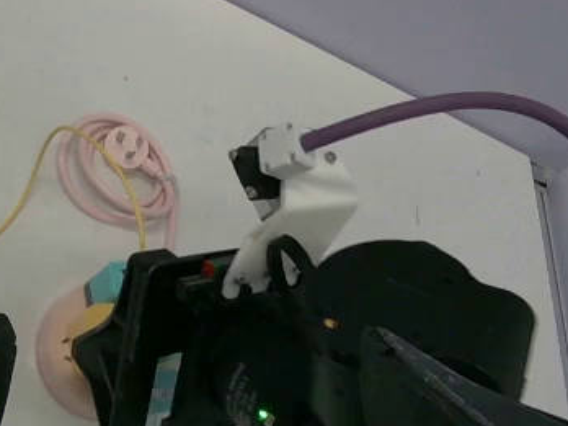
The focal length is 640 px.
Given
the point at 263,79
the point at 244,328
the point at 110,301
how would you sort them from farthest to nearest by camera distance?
the point at 263,79
the point at 110,301
the point at 244,328

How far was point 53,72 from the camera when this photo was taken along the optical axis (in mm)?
521

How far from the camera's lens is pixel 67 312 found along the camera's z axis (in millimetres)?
452

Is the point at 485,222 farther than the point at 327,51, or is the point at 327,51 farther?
the point at 485,222

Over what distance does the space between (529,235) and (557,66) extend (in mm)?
219

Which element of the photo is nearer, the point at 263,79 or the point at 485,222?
the point at 263,79

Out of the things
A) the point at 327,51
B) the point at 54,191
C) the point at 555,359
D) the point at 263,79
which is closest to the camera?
the point at 54,191

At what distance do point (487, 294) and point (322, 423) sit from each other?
0.084 meters

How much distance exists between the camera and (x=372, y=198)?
710 mm

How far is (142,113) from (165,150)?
3.9 cm

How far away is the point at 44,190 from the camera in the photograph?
47.8 centimetres

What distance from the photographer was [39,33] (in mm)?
527

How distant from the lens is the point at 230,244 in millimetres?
569

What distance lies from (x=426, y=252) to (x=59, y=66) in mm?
411

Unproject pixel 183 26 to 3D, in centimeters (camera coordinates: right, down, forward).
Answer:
(-9.9, -18.1, 63.0)

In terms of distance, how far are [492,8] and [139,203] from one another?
1.401 ft

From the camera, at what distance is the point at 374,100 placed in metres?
0.774

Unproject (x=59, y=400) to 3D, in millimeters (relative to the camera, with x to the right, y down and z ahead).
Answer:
(-156, 131, 424)

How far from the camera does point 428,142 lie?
81.1cm

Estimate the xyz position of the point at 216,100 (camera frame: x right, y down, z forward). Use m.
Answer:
(-0.066, -0.108, 0.621)

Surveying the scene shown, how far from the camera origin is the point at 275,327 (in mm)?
275

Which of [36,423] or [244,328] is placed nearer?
[244,328]

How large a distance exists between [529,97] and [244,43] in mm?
382
